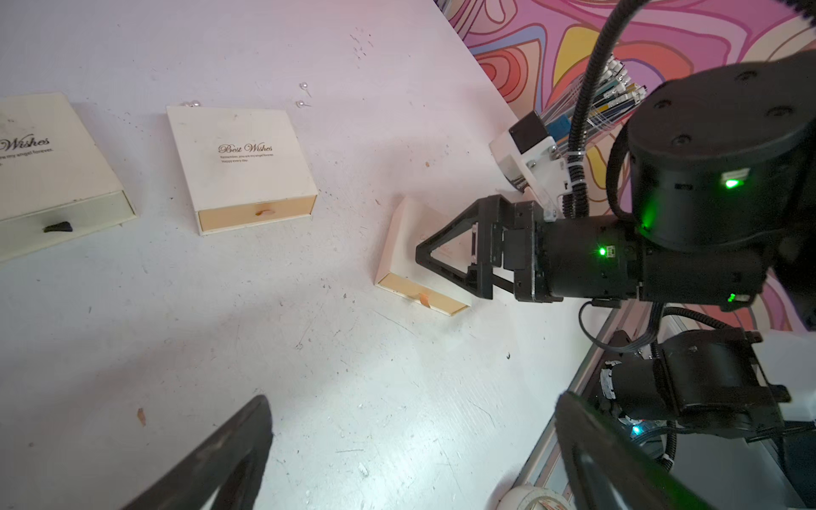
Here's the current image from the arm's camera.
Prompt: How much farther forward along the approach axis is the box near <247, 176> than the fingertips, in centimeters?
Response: 16.7 cm

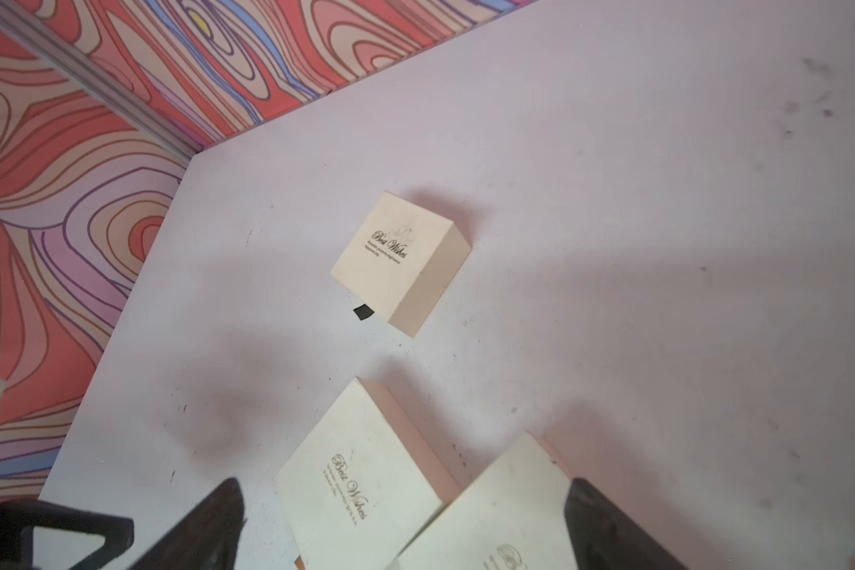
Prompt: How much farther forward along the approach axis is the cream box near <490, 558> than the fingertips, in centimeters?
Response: 3.0 cm

